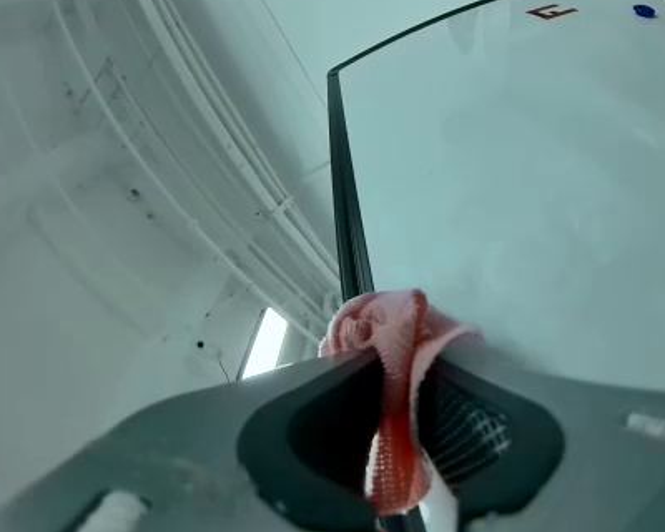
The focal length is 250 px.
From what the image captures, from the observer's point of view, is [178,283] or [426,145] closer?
[426,145]

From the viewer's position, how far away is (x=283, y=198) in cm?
201.2

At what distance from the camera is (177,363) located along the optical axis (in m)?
1.777

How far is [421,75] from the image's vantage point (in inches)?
7.72

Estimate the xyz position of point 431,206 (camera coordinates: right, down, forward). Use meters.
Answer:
(0.058, -0.034, 0.138)

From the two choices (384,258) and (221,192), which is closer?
(384,258)

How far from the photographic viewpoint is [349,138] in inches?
8.57

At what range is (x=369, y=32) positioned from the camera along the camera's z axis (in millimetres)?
1352

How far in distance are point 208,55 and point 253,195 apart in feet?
4.297

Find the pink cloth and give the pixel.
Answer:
(394,325)

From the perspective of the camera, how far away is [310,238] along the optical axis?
7.241ft

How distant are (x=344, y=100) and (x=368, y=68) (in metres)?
0.072

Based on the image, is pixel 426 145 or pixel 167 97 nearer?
pixel 426 145

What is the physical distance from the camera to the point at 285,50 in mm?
1546

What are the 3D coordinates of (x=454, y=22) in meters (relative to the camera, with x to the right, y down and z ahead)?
(0.150, -0.324, 0.212)

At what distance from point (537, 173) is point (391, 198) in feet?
0.306

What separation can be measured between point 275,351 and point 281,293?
39.27 inches

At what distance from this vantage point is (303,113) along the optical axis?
6.201ft
